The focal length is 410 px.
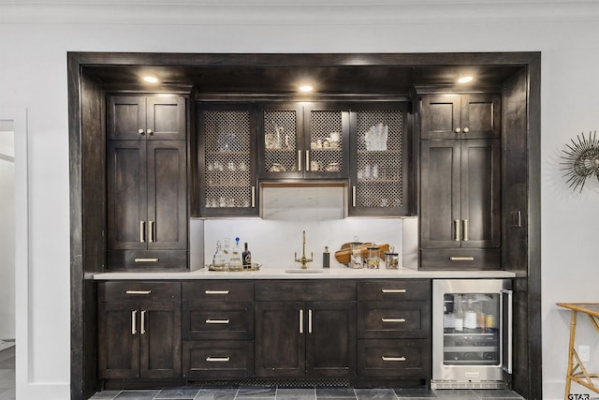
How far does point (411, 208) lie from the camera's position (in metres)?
3.52

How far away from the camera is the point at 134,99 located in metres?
3.34

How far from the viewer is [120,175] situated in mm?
3340

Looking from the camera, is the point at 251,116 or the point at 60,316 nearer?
the point at 60,316

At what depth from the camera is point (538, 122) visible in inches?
115

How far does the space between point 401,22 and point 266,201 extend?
188 centimetres

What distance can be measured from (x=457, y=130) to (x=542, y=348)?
1731 mm

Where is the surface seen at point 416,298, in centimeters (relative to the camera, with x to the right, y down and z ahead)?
(91, 76, 315)

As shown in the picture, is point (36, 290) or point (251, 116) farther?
point (251, 116)

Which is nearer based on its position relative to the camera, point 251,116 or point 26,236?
point 26,236

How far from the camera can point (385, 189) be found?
357cm

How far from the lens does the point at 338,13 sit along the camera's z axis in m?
2.91

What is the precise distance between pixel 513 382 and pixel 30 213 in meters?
3.80

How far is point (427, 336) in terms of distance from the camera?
124 inches

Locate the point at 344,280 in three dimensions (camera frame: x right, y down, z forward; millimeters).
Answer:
(351, 623, 3168)

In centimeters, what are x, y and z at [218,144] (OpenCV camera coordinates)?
(-70, -48, 355)

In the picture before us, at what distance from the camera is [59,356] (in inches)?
116

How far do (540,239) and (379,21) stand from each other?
1.94 m

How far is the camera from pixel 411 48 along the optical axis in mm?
2932

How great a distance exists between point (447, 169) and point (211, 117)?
6.69 feet

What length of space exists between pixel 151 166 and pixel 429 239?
2.35 meters
